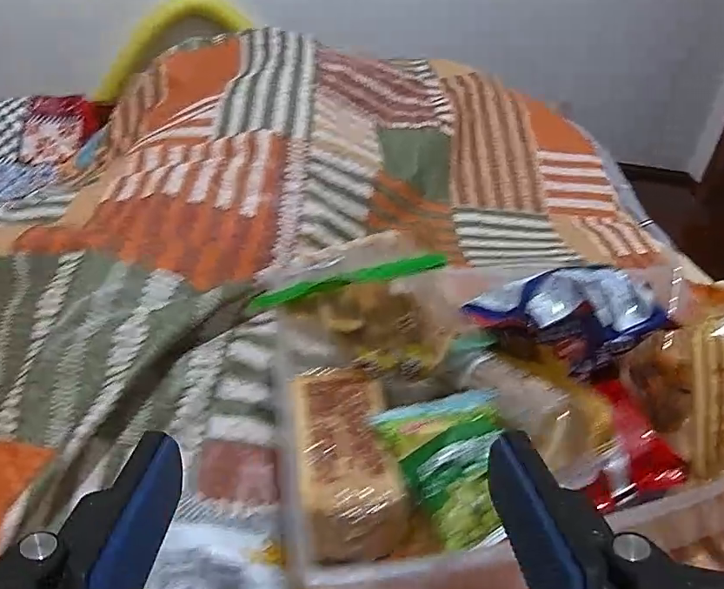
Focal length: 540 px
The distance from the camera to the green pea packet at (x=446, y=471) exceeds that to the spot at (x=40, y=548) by 0.125 m.
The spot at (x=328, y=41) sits 1.439 m from the camera.
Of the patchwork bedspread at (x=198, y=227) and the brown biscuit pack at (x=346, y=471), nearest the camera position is the brown biscuit pack.
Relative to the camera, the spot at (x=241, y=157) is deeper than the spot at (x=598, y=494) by 0.280 m.
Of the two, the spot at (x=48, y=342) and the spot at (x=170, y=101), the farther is the spot at (x=170, y=101).
